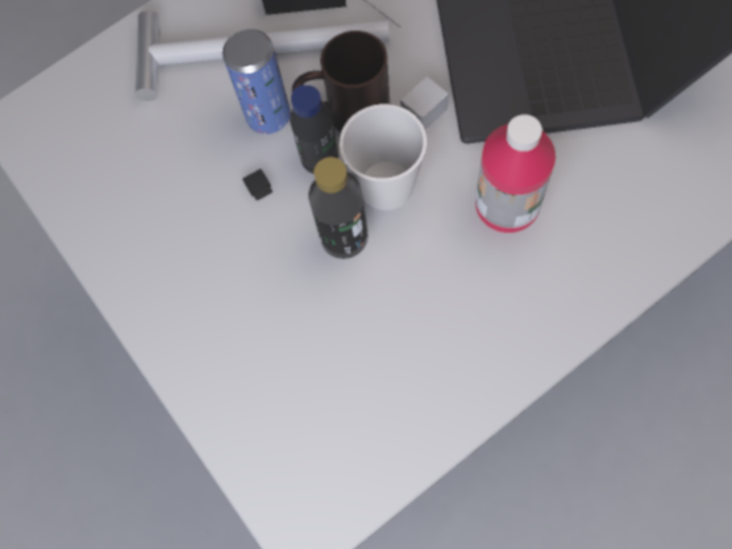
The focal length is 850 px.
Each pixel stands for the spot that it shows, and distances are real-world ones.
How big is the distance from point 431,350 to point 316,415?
0.438 feet

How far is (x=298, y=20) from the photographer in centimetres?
102.0

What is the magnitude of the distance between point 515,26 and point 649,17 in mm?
146

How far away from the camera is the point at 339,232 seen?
84.0 cm

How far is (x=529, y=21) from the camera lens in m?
0.983

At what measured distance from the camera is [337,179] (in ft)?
2.528

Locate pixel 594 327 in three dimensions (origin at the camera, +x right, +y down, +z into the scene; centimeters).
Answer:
(23.1, 5.3, 87.0)

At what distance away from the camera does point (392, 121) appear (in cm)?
87.8

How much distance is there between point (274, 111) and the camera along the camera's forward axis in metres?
0.925

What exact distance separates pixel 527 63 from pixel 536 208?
195 millimetres

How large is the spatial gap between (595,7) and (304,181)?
395mm

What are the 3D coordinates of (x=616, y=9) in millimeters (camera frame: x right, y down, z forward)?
(288, -305, 980)

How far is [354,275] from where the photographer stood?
90.3cm

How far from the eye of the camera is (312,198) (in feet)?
2.649

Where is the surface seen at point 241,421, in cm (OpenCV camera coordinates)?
(-12.6, 14.9, 85.7)

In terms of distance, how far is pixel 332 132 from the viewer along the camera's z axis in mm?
889

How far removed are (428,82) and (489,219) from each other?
172 mm
